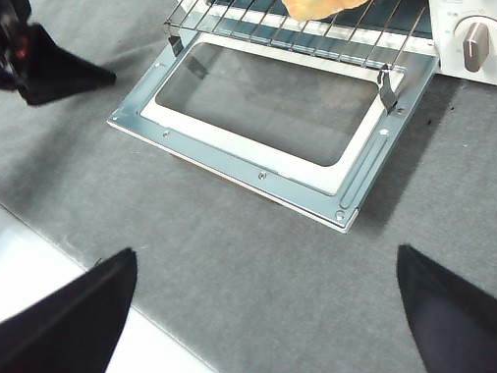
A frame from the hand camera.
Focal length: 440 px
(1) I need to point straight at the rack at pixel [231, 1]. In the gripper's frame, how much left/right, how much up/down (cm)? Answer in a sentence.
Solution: To line the gripper up with the rack at pixel [231, 1] in its own frame, it should move 3.9 centimeters left and 5.3 centimeters up.
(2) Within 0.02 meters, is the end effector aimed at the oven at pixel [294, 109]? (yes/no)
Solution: No
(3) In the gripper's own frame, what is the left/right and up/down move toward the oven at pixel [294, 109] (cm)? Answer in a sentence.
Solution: The alignment correction needed for the oven at pixel [294, 109] in the gripper's frame is 2.8 centimeters right and 4.5 centimeters down.
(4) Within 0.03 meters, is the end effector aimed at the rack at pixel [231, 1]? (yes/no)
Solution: No
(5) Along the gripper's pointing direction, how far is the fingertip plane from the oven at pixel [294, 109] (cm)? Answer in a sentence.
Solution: For the fingertips to be even with the oven at pixel [294, 109], the arm must advance 32.2 centimeters.
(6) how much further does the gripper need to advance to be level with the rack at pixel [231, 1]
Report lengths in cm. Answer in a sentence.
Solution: The rack at pixel [231, 1] lies ahead of the gripper tips, along the gripper axis, by 42.0 centimeters.
